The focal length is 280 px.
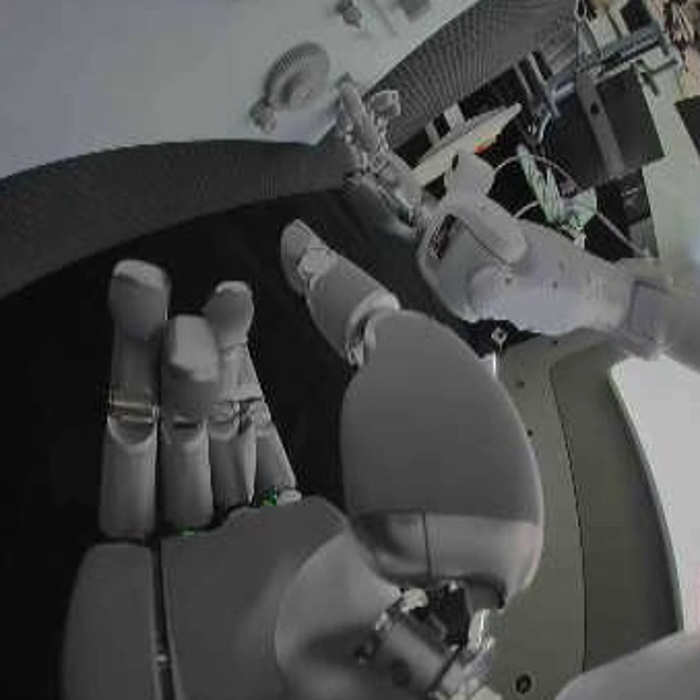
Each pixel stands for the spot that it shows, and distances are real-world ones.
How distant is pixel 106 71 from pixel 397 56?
0.296m

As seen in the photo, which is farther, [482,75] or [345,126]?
[482,75]

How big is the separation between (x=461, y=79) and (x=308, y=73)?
421 millimetres

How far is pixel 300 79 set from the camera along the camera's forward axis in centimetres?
17.9

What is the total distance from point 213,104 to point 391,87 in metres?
0.274

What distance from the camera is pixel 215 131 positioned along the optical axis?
187mm

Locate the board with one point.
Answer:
(62,52)

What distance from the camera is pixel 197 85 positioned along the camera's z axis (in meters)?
0.131

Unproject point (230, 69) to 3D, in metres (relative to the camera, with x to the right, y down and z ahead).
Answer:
(-0.075, -0.155, 0.137)

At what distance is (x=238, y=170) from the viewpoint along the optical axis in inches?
11.15

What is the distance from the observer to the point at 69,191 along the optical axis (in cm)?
11.3

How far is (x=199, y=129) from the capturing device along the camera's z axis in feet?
0.557

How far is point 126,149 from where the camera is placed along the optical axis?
0.133 metres

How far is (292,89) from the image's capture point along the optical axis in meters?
0.183

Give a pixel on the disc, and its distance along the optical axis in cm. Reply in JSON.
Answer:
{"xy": [302, 81], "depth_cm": 18.2}

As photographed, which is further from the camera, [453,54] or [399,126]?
[399,126]

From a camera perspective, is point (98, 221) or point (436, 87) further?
point (436, 87)

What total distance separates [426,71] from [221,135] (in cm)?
31.8

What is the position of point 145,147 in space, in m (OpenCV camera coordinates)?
(-0.149, -0.123, 0.146)
